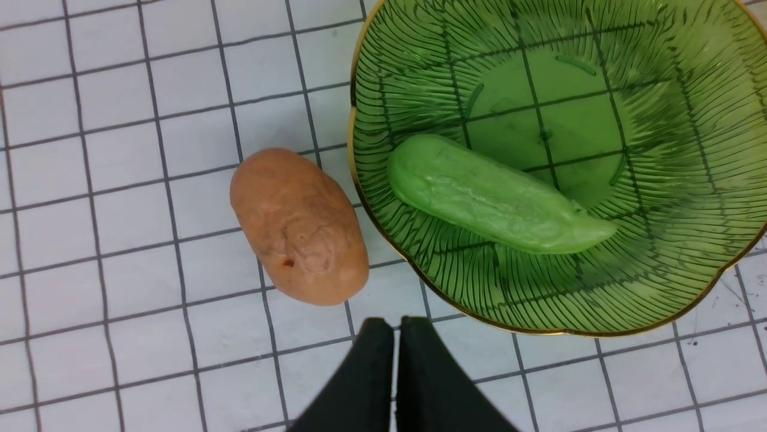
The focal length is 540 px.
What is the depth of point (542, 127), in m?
0.345
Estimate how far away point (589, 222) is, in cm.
30.3
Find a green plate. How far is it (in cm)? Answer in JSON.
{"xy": [603, 92], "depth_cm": 34.8}
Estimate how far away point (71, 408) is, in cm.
32.0
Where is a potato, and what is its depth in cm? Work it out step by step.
Location: (294, 210)
Edges: (257, 152), (345, 299)
Size in pixels = √((345 - 257)² + (299 - 152)²) = 171 px
Actual size ≈ 9.1 cm
Distance = focal length · actual size / size in pixels = 540 · 9.1 / 171 = 28.7 cm
